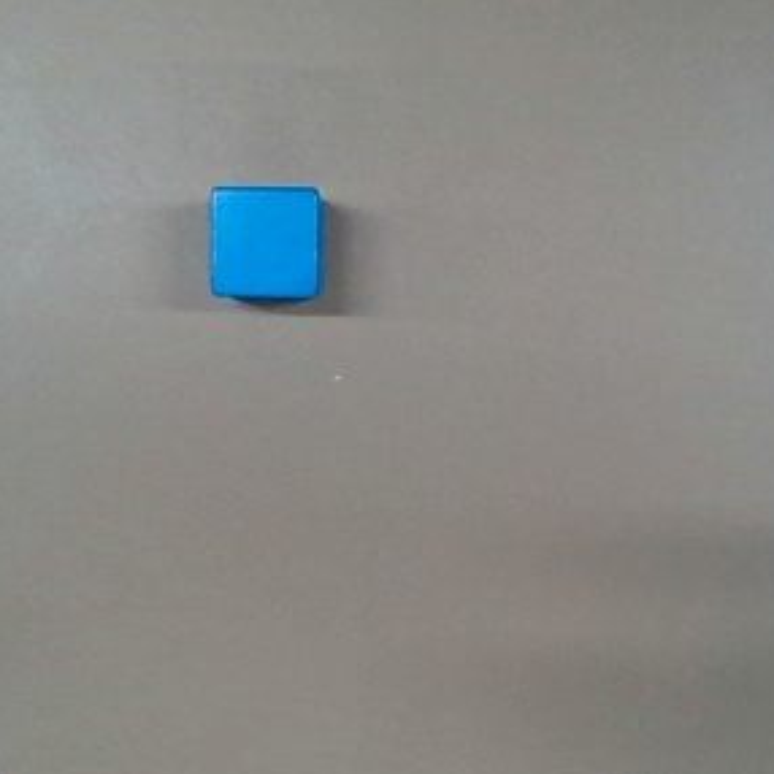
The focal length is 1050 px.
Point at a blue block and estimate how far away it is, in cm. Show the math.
Pixel: (266, 228)
Edge pixels: (266, 188), (266, 299)
Size in pixels = 299 - 188 = 111 px
Actual size ≈ 5.0 cm
Distance from the camera = focal length * actual size / size in pixels = 1050 * 5.0 / 111 = 47.3 cm
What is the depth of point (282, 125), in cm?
51.6
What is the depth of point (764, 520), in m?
0.544
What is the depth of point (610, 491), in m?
0.541
